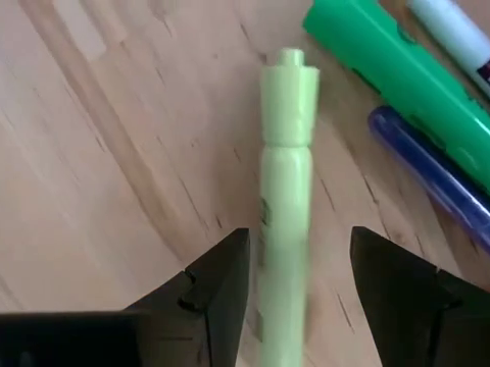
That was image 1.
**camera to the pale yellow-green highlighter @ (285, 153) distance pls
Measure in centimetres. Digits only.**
9.5

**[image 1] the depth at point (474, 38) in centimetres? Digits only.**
8.3

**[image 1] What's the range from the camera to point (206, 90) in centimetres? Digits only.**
11.5

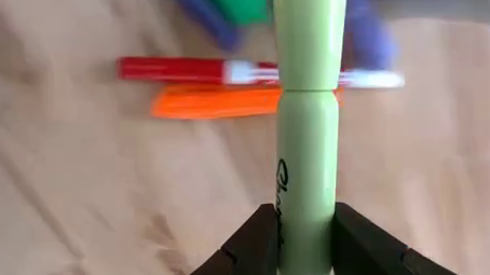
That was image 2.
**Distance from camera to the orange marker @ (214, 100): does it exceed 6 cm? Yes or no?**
Yes.

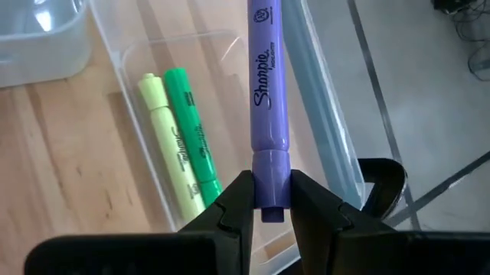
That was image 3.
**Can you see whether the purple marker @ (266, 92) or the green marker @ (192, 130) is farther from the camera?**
green marker

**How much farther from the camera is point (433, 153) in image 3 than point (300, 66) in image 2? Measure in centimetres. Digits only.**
159.6

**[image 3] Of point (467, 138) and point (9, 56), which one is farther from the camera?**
point (467, 138)

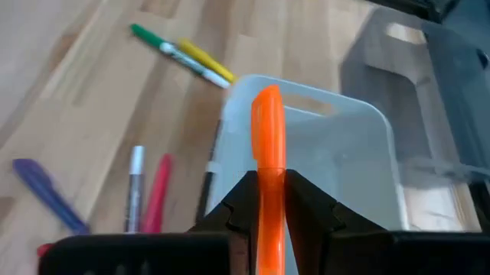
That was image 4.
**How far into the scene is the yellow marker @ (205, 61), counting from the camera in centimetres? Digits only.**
28.6

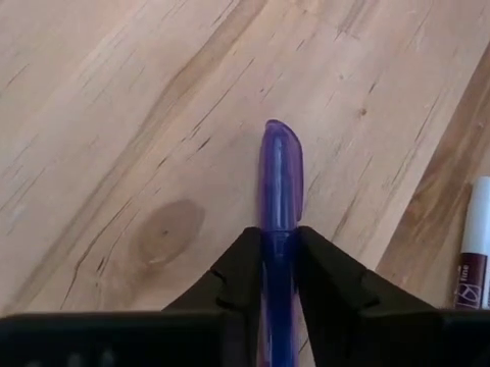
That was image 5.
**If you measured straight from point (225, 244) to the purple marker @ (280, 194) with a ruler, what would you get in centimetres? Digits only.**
2.0

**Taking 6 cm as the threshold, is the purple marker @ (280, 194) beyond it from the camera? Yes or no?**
Yes.

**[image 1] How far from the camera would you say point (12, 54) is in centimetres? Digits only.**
12.6

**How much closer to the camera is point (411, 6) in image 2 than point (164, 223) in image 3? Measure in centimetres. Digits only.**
3.1

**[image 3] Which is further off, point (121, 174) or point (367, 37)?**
point (367, 37)

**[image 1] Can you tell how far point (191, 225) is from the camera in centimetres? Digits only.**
12.8

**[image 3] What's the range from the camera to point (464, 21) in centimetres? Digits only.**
199.8

